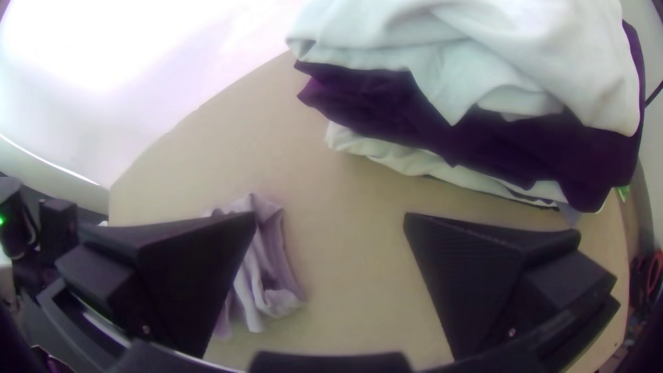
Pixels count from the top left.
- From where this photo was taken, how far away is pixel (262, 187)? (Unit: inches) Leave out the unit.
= 13.0
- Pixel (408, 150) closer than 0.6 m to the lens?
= Yep.
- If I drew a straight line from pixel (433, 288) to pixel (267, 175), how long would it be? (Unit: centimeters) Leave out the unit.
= 29.0
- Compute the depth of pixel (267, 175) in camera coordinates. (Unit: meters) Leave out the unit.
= 0.334
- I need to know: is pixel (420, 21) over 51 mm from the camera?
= Yep.
